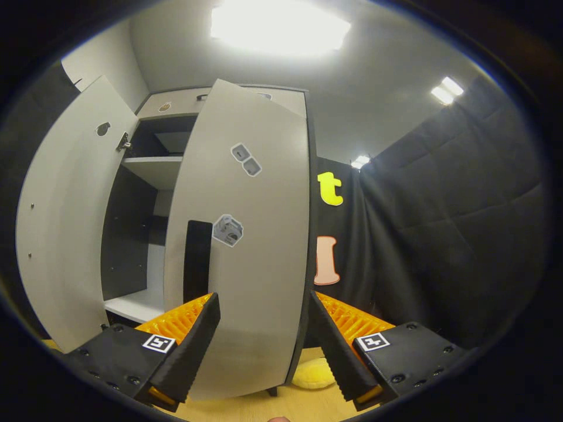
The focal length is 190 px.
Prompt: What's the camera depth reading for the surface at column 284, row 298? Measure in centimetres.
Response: 32.6

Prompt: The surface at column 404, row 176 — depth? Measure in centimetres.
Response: 88.0

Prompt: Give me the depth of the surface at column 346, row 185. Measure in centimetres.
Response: 123.2

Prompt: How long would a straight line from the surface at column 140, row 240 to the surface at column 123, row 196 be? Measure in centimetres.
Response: 21.7

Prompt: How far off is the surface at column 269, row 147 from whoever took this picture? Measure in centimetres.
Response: 36.8

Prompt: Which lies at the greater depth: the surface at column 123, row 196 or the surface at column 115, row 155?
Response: surface at column 123, row 196

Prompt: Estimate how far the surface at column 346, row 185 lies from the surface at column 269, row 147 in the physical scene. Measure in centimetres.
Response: 98.7

